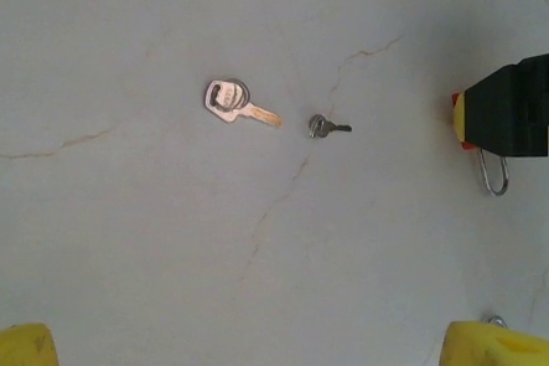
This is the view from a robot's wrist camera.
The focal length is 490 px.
A speaker who always confuses left and right asks for 'the right one' of the smaller dark key near x=327, y=127 and the silver key near x=237, y=102 in this picture. Which do they actually want, the silver key near x=237, y=102 or the smaller dark key near x=327, y=127?
A: the smaller dark key
B: the silver key
Answer: B
Drawing a vertical line through the silver key near x=237, y=102, how many of the smaller dark key near x=327, y=127 and the silver key near x=237, y=102 lie strictly to its left in the picture: one or none?
A: one
B: none
Answer: B
